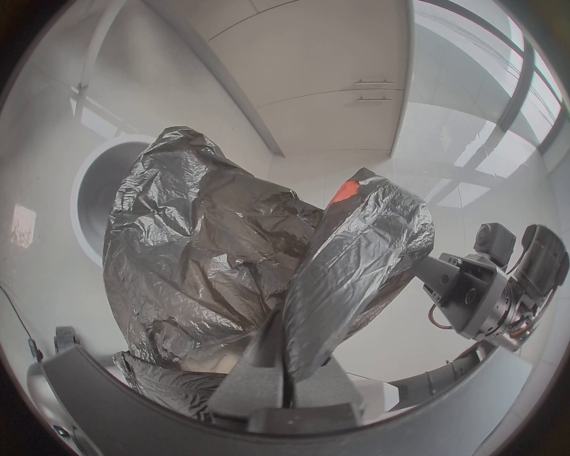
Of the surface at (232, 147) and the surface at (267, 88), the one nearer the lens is the surface at (267, 88).
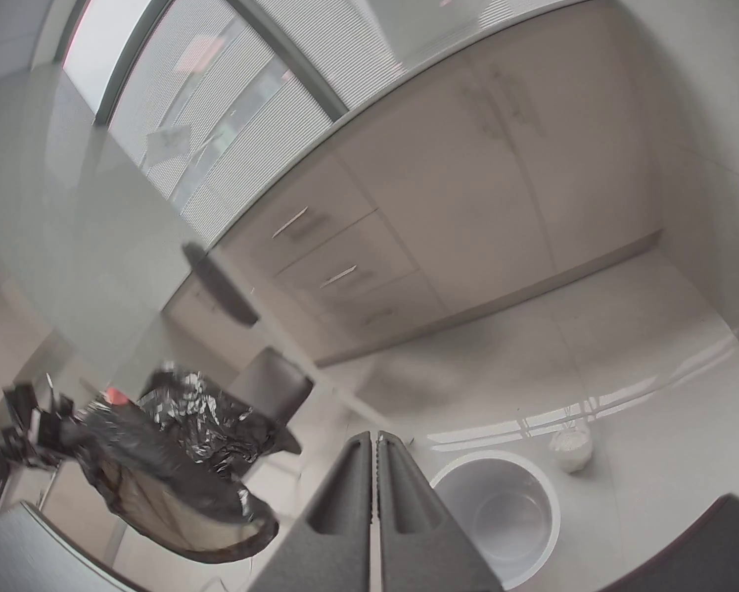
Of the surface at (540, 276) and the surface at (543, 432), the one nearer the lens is the surface at (543, 432).
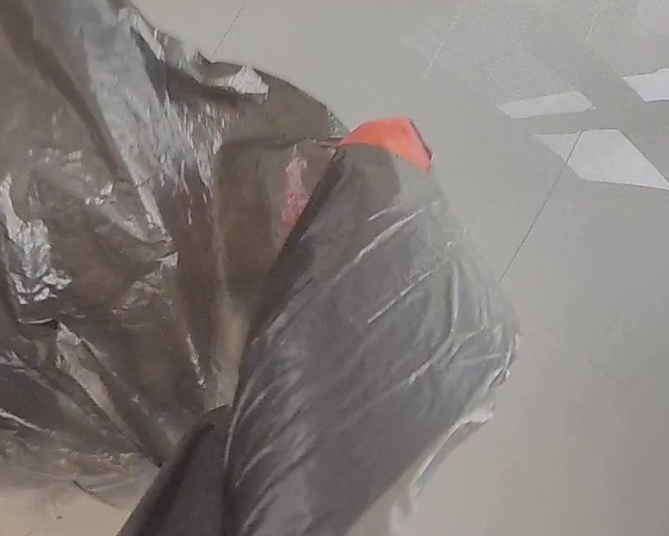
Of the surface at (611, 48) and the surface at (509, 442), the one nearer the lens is the surface at (611, 48).
